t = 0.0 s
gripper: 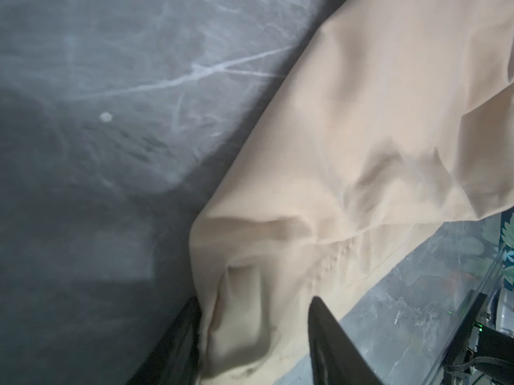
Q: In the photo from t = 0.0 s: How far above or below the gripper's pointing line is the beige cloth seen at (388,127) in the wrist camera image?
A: up by 4.8 cm
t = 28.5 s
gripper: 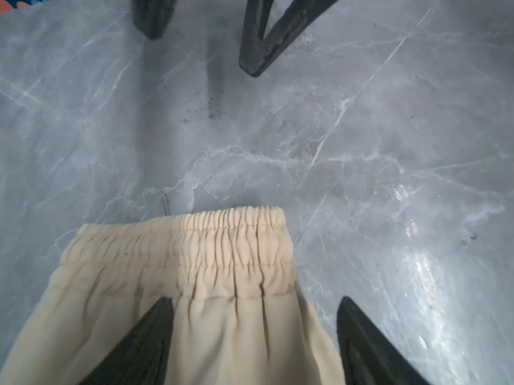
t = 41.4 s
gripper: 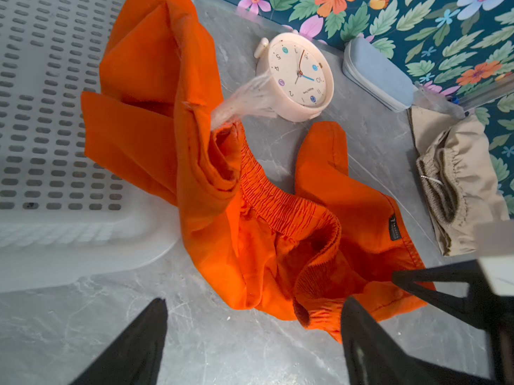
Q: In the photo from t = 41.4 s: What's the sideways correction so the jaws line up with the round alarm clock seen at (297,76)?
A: right by 6.7 cm
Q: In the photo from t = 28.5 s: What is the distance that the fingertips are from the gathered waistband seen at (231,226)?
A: 6.2 cm
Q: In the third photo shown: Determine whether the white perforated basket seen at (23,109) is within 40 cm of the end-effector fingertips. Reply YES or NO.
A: YES
